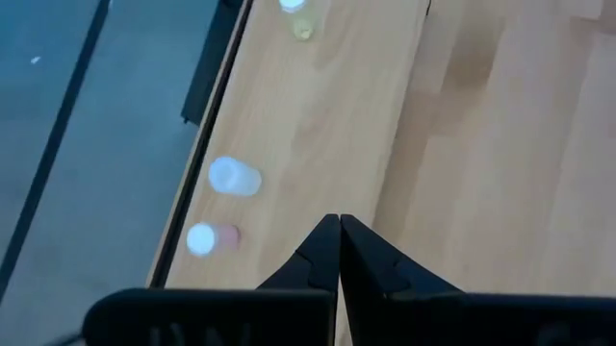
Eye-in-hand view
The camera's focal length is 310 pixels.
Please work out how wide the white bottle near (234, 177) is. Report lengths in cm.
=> ~3.3 cm
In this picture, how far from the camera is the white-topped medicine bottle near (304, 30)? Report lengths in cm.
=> ~34.8 cm
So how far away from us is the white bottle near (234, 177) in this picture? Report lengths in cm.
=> ~28.2 cm
